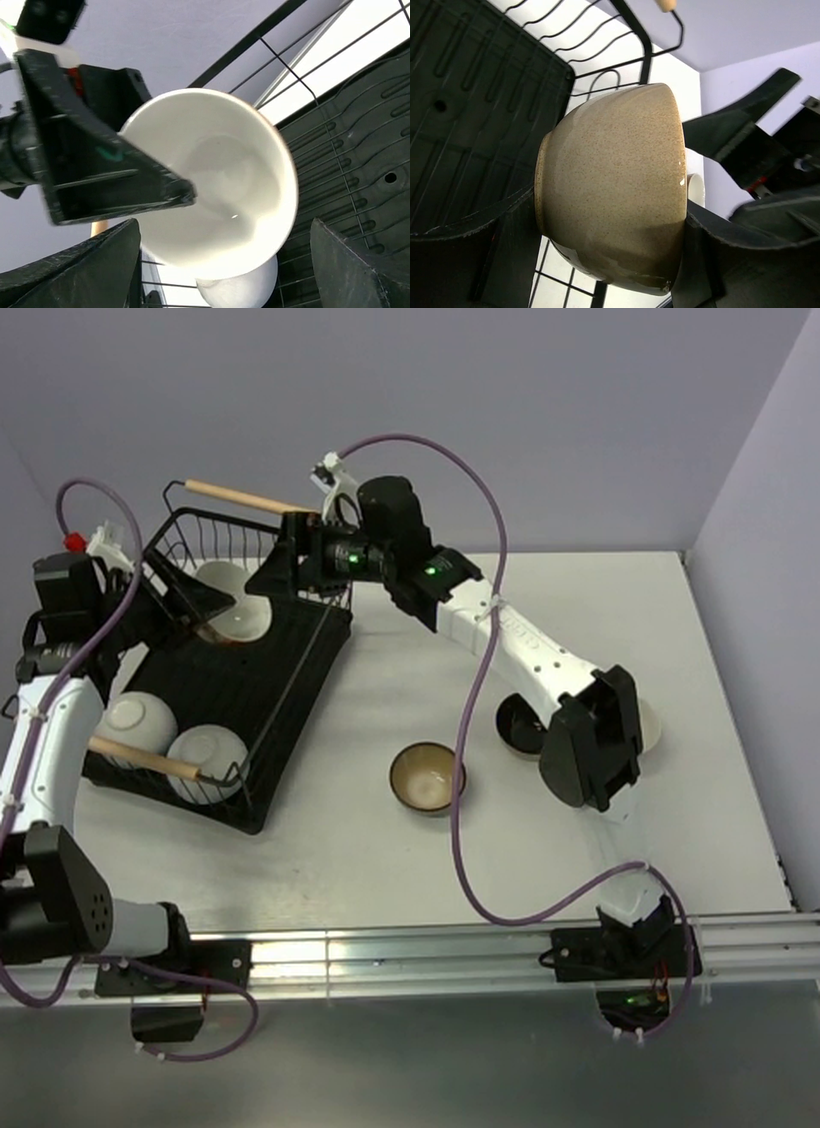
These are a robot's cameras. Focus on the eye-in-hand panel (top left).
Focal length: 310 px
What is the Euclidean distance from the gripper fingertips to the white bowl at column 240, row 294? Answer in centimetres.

22.8 cm

